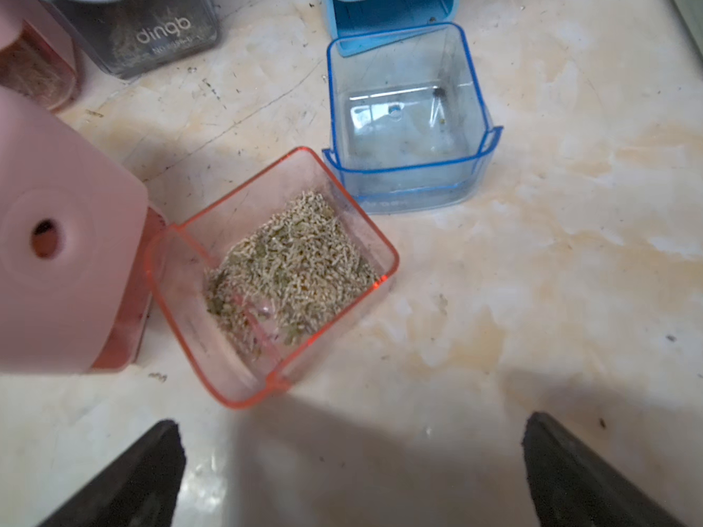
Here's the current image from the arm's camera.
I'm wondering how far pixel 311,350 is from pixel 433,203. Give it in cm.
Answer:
6.9 centimeters
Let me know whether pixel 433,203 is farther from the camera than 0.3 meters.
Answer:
no
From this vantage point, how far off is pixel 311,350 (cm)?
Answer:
12.7 centimeters
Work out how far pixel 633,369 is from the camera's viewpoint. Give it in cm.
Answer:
11.7 centimeters
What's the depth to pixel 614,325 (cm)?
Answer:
12.1 centimeters
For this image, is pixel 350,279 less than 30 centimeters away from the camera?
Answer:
yes
